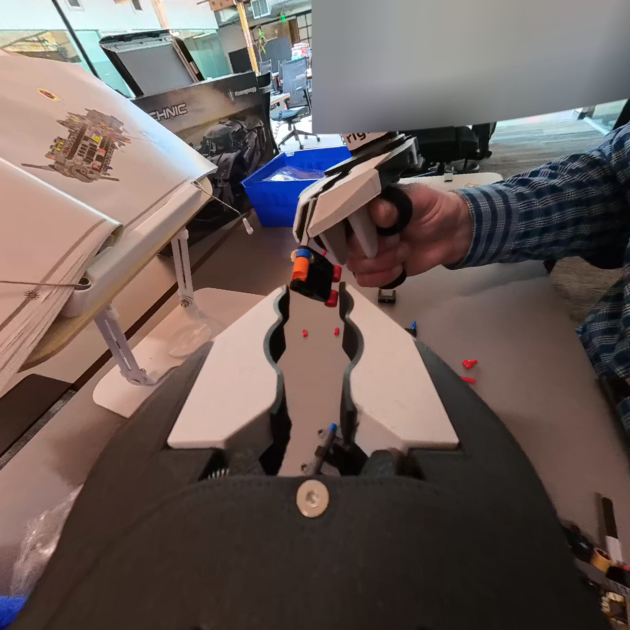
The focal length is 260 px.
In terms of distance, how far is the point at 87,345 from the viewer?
0.41 meters

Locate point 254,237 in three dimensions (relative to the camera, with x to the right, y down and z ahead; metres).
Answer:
(-0.135, -0.173, 0.588)

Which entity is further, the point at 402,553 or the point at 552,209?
the point at 552,209

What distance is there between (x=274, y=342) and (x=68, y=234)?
18.3 cm

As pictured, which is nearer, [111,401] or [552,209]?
[552,209]

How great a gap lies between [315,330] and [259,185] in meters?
0.35

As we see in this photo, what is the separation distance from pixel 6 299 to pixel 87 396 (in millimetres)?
241

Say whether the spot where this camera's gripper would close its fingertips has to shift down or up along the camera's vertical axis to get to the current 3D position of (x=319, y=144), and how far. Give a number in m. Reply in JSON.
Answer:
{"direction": "up", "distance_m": 2.350}

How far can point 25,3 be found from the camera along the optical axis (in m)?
3.49

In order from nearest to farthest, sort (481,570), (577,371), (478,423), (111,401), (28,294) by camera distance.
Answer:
(481,570)
(478,423)
(28,294)
(577,371)
(111,401)

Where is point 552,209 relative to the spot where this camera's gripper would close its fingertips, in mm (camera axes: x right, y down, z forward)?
(240, -91, 115)

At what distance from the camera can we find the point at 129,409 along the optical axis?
0.31m

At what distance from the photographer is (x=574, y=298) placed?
126.5cm

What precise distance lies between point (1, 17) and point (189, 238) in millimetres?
5967

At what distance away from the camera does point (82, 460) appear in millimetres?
277

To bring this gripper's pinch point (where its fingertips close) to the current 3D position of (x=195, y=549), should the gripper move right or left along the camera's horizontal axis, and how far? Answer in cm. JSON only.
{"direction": "left", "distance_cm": 2.0}

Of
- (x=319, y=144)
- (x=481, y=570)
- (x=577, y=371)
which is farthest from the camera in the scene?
(x=319, y=144)

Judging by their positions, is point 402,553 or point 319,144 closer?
point 402,553

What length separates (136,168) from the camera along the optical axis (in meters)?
0.28

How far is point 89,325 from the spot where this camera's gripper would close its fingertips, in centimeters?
48.4

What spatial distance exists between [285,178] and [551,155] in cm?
311.1

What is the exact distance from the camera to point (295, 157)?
66.9 cm

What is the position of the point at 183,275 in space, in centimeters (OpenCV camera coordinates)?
(-18.9, -5.8, 38.1)

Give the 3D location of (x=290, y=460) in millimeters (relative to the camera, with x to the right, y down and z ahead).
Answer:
(-23, 135, 245)

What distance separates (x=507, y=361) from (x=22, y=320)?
401mm

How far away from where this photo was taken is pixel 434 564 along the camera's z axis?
0.04 m

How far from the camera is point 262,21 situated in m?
4.96
